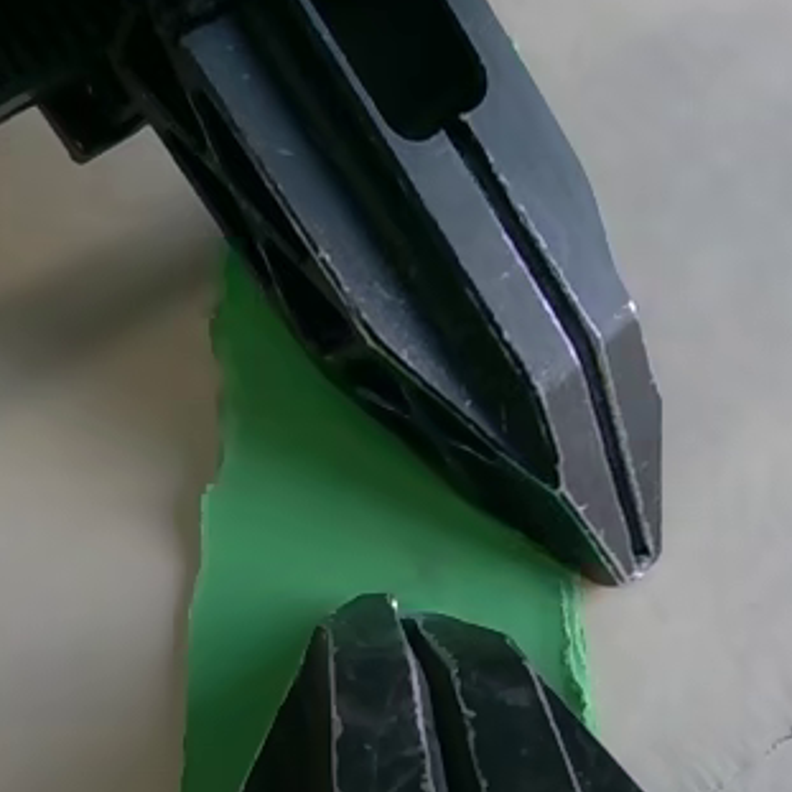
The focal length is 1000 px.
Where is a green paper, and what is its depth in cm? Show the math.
Pixel: (322, 515)
Opposite edges: (203, 563), (574, 581)
Apparent size = √((574 − 203)² + (581 − 563)²) = 371 px
Physical size ≈ 4.1 cm
Depth = focal length × physical size / apparent size = 1000 × 4.1 / 371 = 11.1 cm
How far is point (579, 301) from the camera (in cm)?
9.9
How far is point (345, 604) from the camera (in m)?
0.10
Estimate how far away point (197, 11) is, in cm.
9.0
